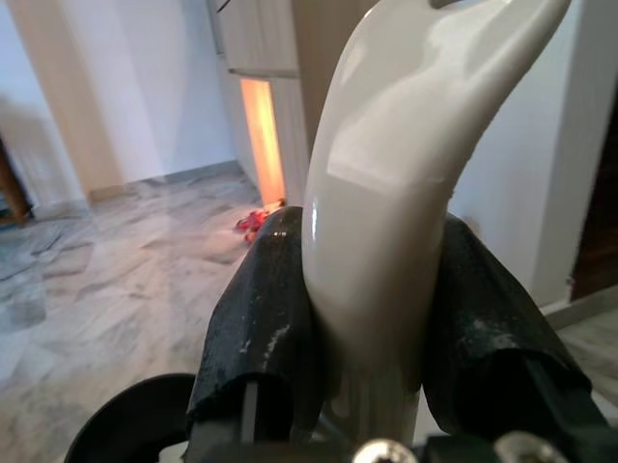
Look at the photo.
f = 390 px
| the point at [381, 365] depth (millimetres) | 63 |
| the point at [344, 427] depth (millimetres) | 68 |
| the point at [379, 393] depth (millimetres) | 65 |
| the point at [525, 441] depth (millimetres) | 72 |
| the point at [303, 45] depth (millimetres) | 1000 |
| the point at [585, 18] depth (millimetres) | 762 |
